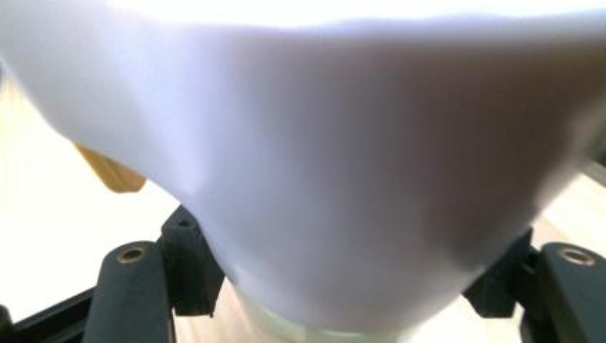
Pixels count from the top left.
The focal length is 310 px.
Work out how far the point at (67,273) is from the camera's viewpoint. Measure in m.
0.150

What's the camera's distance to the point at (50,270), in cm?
15.2

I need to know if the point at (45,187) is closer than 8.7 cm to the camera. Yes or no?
no

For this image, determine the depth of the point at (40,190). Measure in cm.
18.4

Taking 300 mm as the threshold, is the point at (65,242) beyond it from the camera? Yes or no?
no

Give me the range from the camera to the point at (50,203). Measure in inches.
7.0

